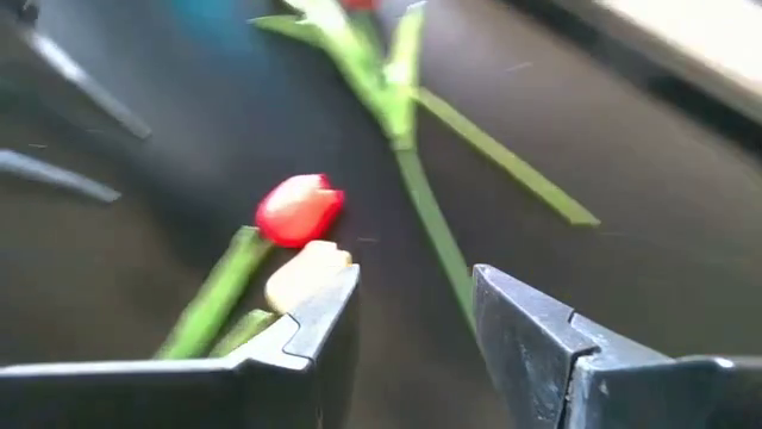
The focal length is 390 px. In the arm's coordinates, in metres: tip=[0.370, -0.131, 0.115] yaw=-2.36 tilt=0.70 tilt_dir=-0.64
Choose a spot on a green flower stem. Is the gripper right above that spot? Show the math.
Green flower stem: pixel (205, 315)
Where the gripper would land: (431, 314)
Error right in the image ≈ -0.127 m
Error up in the image ≈ -0.002 m
Image right, in the arm's axes = (cos(yaw), sin(yaw)) = (cos(-2.36), sin(-2.36)) = (-0.710, -0.704)
Image up, in the arm's axes = (-sin(yaw), cos(yaw)) = (0.704, -0.710)
Move = error right * image right + error up * image up = -0.127 * (-0.710, -0.704) + (-0.002) * (0.704, -0.710) = (0.089, 0.091) m
Target = tip + move = (0.370, -0.131) + (0.089, 0.091) = (0.459, -0.040) m
Length of the move = sqrt(0.089^2 + 0.091^2) = 0.127 m
Lined up (within 0.02 m)? 0.127 >= 0.02, so no
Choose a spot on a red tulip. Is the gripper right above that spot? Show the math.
Red tulip: pixel (300, 207)
Where the gripper would land: (431, 314)
Error right in the image ≈ -0.072 m
Error up in the image ≈ 0.056 m
Image right, in the arm's axes = (cos(yaw), sin(yaw)) = (cos(-2.36), sin(-2.36)) = (-0.710, -0.704)
Image up, in the arm's axes = (-sin(yaw), cos(yaw)) = (0.704, -0.710)
Move = error right * image right + error up * image up = -0.072 * (-0.710, -0.704) + 0.056 * (0.704, -0.710) = (0.091, 0.011) m
Target = tip + move = (0.370, -0.131) + (0.091, 0.011) = (0.461, -0.120) m
Length of the move = sqrt(0.091^2 + 0.011^2) = 0.092 m
Lined up (within 0.02 m)? 0.092 >= 0.02, so no
